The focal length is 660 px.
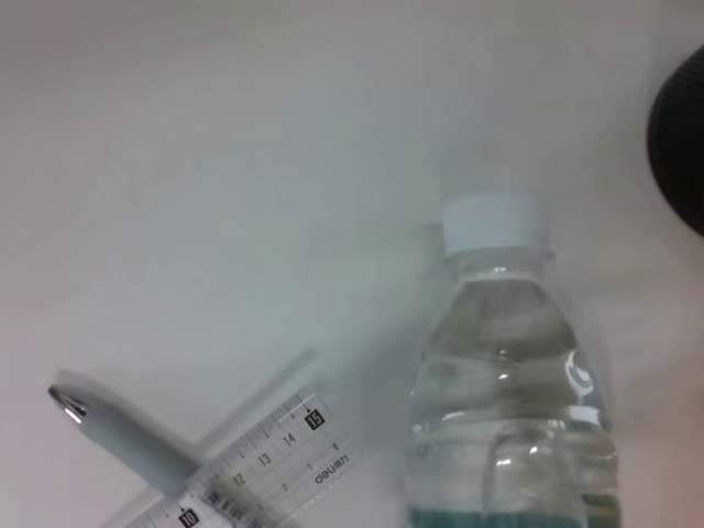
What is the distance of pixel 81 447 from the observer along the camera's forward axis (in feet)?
0.72

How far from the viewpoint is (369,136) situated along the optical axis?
236 mm

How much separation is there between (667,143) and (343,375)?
0.446ft

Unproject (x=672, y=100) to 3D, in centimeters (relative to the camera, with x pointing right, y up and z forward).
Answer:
(10.7, 5.7, 23.0)

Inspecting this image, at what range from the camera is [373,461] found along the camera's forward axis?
221mm

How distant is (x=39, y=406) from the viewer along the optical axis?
222mm

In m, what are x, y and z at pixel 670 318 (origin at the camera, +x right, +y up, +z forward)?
(0.106, -0.018, 0.230)

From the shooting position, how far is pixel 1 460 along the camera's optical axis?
8.62 inches

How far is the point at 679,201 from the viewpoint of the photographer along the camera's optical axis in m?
0.23

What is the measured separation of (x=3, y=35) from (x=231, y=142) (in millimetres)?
90

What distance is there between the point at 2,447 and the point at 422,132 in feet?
0.58

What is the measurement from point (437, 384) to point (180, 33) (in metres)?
0.15

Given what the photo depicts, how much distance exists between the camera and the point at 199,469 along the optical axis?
215mm

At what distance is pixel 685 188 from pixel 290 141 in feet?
0.45

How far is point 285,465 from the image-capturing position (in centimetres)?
21.6

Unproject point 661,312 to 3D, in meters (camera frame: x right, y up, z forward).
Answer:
(0.103, -0.016, 0.230)

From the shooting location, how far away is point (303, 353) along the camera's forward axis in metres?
0.23

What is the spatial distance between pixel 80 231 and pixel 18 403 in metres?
0.06
